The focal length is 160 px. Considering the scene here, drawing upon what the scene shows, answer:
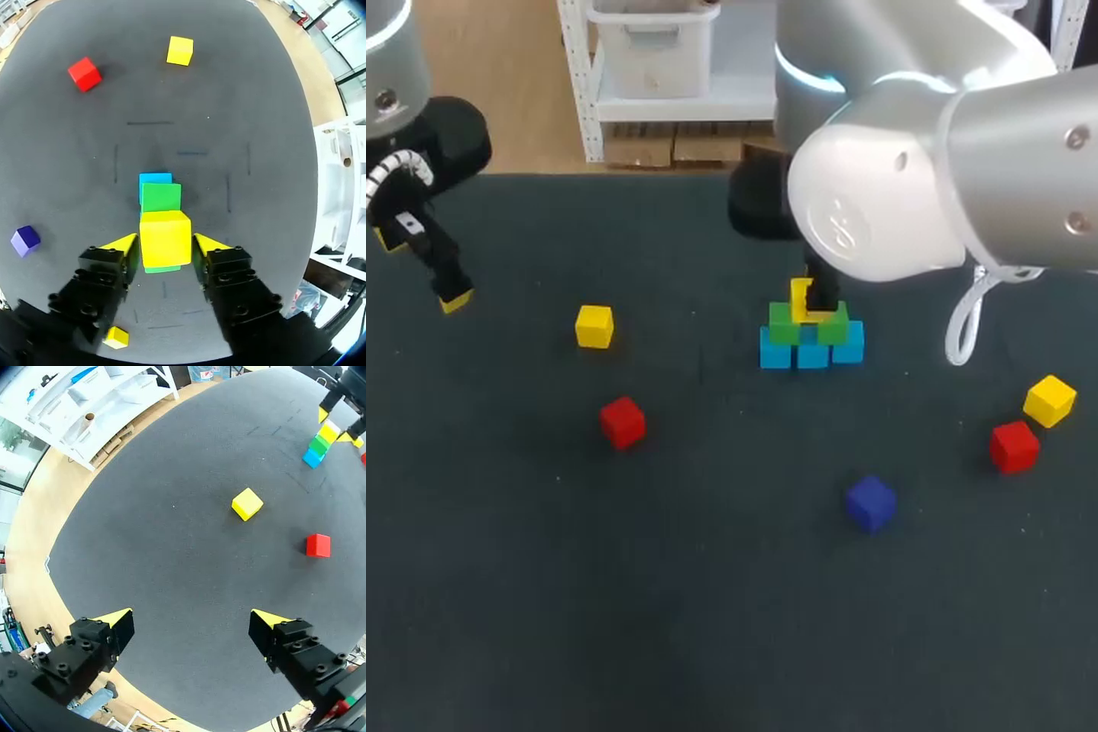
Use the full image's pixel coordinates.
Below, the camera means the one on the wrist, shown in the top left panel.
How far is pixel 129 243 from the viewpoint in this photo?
93mm

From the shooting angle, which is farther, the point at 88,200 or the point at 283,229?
the point at 283,229

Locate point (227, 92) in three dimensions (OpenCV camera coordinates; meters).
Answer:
(0.061, -0.120, 0.185)

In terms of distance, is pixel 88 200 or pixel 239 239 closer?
pixel 88 200

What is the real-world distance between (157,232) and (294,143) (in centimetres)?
24.0

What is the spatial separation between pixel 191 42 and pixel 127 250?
23.2 centimetres

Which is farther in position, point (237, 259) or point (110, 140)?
point (110, 140)

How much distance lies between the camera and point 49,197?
14.9 cm

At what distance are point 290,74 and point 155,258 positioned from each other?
36.9 cm

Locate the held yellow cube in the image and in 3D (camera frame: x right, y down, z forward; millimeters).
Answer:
[165,239], at (-10, 34, 93)

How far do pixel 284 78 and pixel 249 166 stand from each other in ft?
0.657

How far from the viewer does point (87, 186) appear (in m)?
0.158

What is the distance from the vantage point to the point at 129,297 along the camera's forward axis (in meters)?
0.166

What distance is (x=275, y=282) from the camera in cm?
20.5

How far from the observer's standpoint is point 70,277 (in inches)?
5.99

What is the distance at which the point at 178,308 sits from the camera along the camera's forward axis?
7.00 inches

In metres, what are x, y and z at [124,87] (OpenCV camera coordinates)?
(-0.071, -0.118, 0.164)

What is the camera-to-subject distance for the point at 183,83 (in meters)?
0.176
